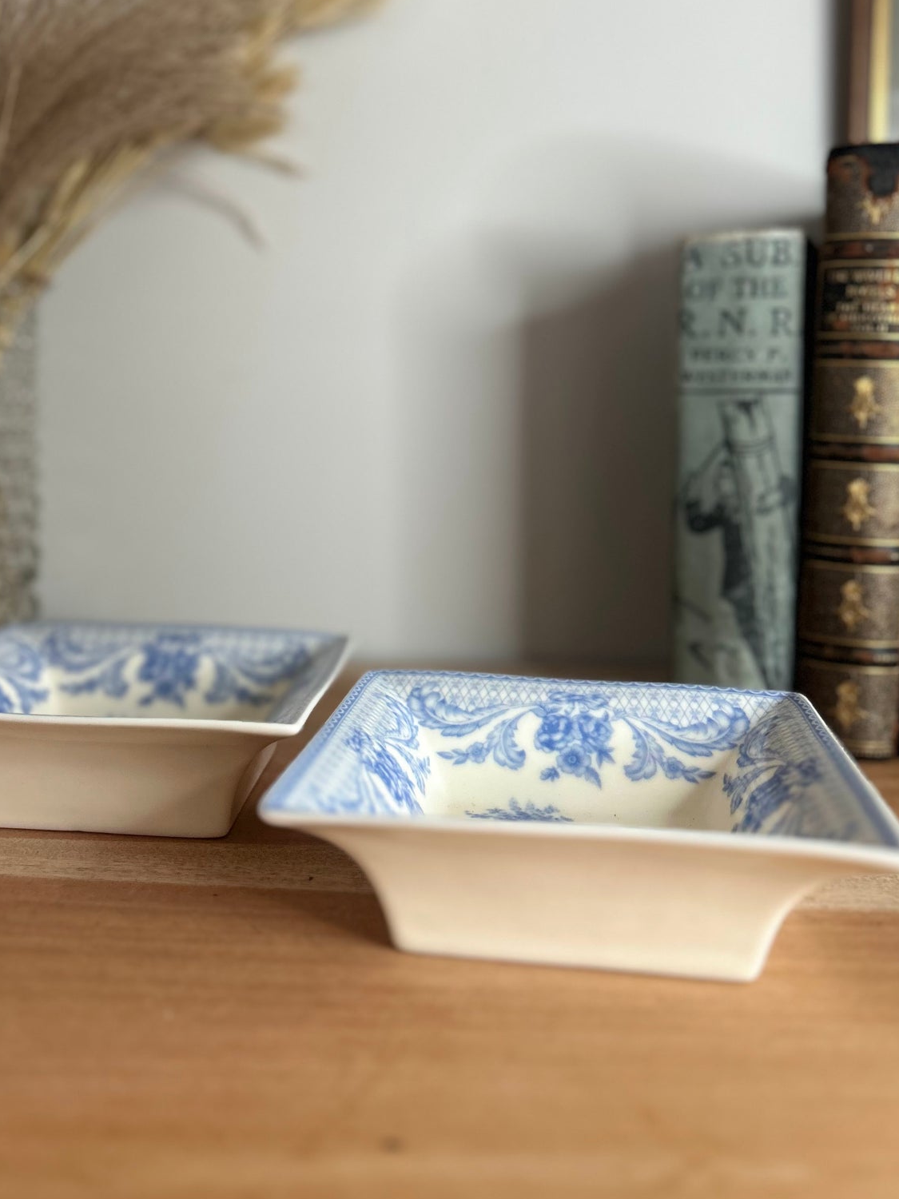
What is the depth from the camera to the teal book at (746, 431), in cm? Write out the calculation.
Opposite edges: (746, 231), (737, 688)
True span across the line of sight ≈ 26.0 cm
Span in the image = √((746 - 737)² + (688 - 231)²) = 457 px
Focal length ≈ 1110 px
Depth = focal length · true span / span in the image = 1110 · 26.0 / 457 = 63.2 cm
